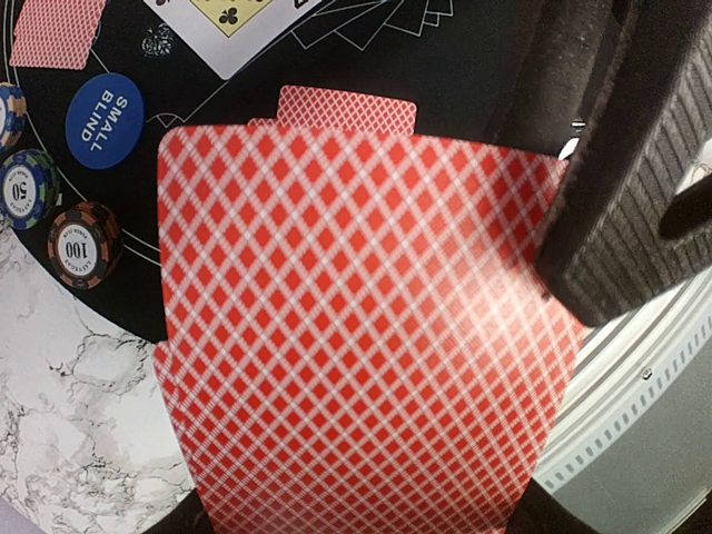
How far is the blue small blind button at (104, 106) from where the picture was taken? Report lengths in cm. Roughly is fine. about 14 centimetres
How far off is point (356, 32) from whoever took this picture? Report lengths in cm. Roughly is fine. about 15 centimetres
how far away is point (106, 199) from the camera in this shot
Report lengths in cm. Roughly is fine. about 16 centimetres
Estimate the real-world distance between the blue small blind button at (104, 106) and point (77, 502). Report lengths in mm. about 317 millimetres
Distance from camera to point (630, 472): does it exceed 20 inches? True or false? false
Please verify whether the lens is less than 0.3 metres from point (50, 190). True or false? true
